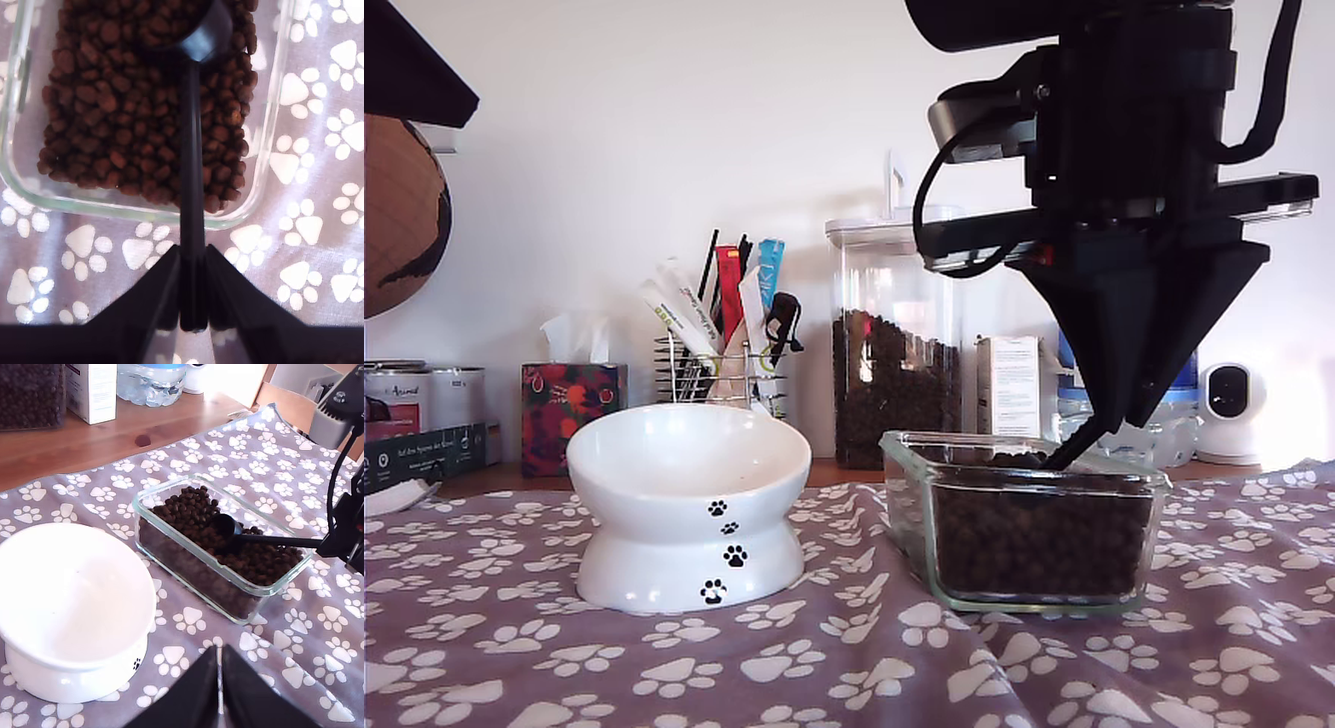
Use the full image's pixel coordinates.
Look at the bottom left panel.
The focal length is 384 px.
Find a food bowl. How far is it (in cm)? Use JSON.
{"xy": [68, 594], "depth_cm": 33.5}
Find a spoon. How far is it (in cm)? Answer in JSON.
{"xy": [256, 537], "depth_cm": 42.6}
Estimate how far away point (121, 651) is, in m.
0.29
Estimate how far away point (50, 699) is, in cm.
30.7
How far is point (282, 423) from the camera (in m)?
0.78
